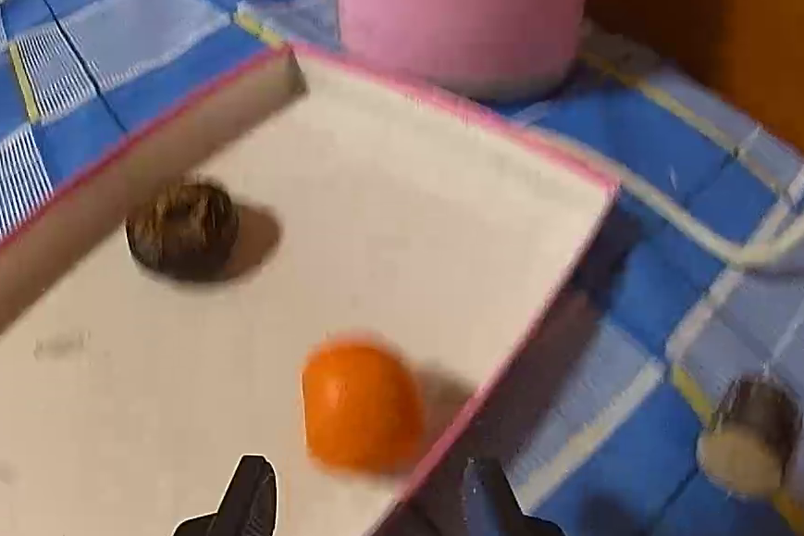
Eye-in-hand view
[request] Using the usual image convention with the origin at the top-left corner, which has a smaller row index: the orange near (363, 417) or the dark wrinkled fruit near (182, 227)?
(1) the orange
(2) the dark wrinkled fruit
[reply] (2) the dark wrinkled fruit
[request] From the camera's view, the space between the short cylinder near (750, 430) and the dark wrinkled fruit near (182, 227) lies on which side of the short cylinder near (750, 430), right or left?
(1) right
(2) left
[reply] (2) left
[request] Which side of the short cylinder near (750, 430) would I tap, left or right as seen in the image, to move it farther from the dark wrinkled fruit near (182, 227)?
(1) right
(2) left
[reply] (2) left
[request] Rotate this image 180 degrees: would the dark wrinkled fruit near (182, 227) then appear higher than the orange near (363, 417)?
(1) yes
(2) no
[reply] (2) no
